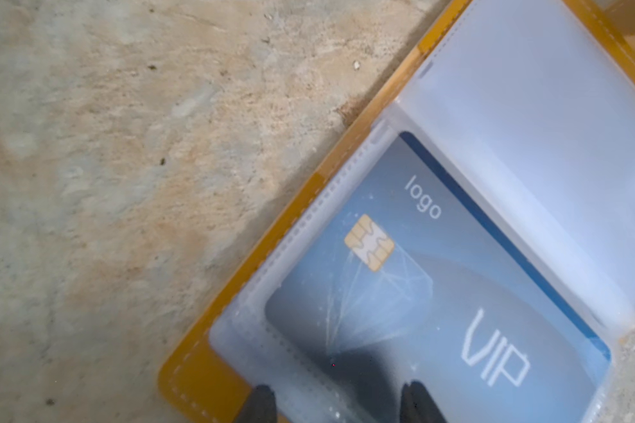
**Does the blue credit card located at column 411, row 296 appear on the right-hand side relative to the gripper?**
yes

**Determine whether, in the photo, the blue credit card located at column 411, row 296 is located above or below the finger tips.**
above

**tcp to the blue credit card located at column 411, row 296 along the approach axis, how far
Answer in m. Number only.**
0.018

